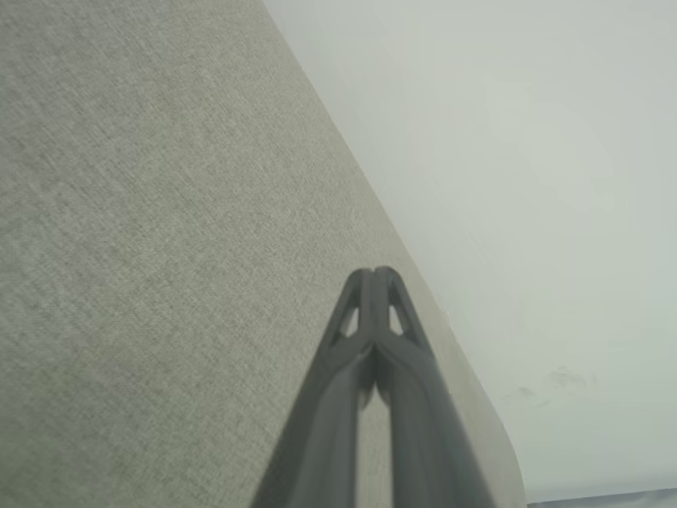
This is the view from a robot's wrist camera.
**How far away does the spot at (250,159) sit from the point where this was shot? (Unit: millimeters) No need to be exact. Say it as you would aloud.**
Two hundred sixty-four millimetres.

**The spot at (231,136): more than 100 millimetres from the lens or not?**
Yes.

**Which one is deeper in the image, the spot at (340,202) or the spot at (131,408)?**
The spot at (340,202).

**Can you see whether the spot at (271,313) or the spot at (25,452) is farther from the camera?**
The spot at (271,313).

